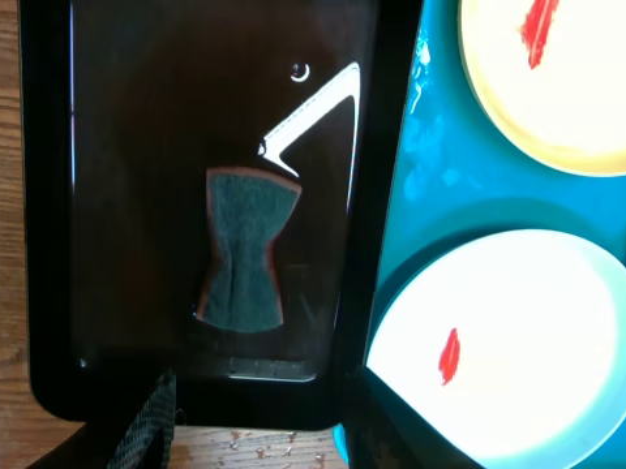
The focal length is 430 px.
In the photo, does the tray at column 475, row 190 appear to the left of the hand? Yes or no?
no
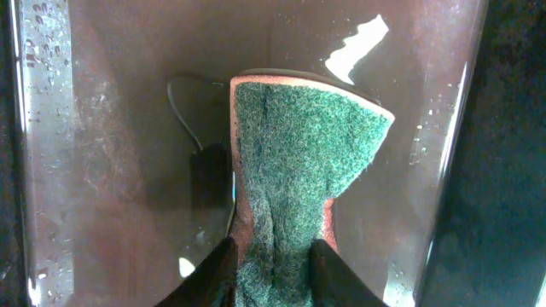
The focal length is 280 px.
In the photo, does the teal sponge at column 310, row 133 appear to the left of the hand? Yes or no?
no
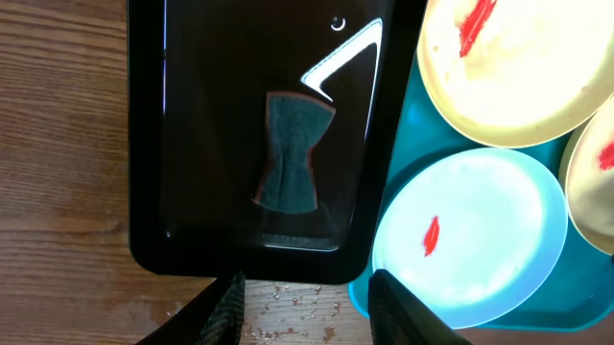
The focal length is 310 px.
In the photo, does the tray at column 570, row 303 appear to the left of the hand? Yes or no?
no
